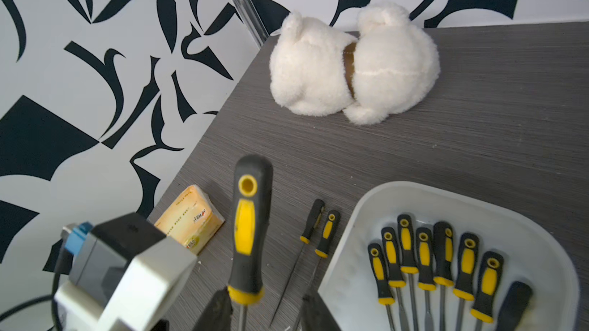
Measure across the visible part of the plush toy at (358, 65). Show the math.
Physical size ≈ 22.3 cm
Edges: (271, 74), (438, 57)
Apparent size = sqrt((438 - 271)^2 + (74 - 57)^2) = 168 px
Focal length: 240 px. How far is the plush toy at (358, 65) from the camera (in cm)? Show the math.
Distance from the camera = focal length * physical size / apparent size = 240 * 22.3 / 168 = 31.9 cm
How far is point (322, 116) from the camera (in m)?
0.450
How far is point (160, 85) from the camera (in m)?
0.569
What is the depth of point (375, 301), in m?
0.277
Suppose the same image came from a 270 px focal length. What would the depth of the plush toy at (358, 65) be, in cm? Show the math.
Distance from the camera = focal length * physical size / apparent size = 270 * 22.3 / 168 = 35.8 cm
